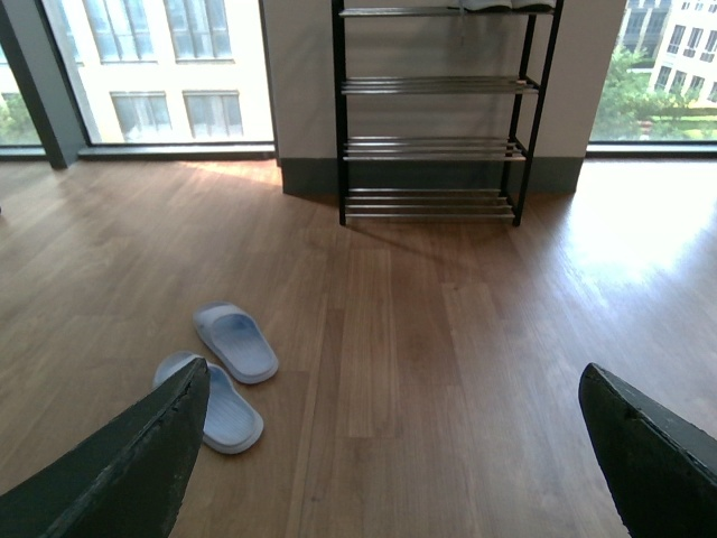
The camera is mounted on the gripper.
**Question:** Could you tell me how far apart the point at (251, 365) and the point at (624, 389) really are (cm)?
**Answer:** 73 centimeters.

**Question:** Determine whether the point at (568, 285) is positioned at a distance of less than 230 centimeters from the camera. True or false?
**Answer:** True.

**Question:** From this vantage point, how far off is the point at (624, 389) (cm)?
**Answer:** 9 centimeters.

